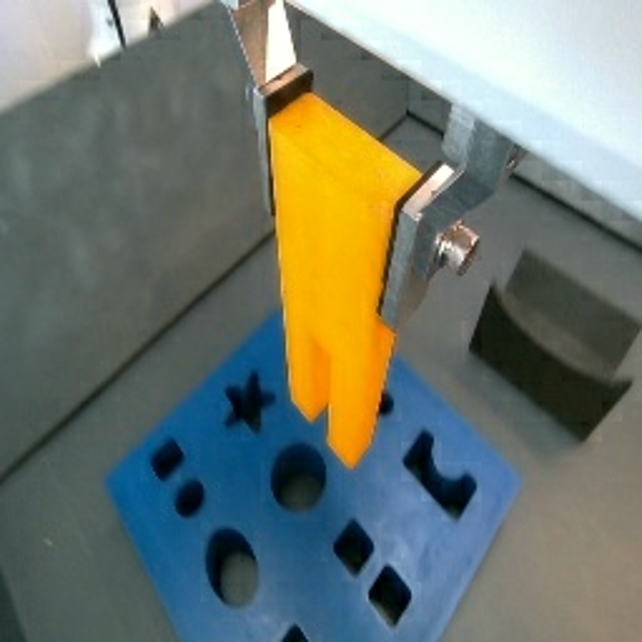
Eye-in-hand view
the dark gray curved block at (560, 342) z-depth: 405mm
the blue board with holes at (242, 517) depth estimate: 288mm
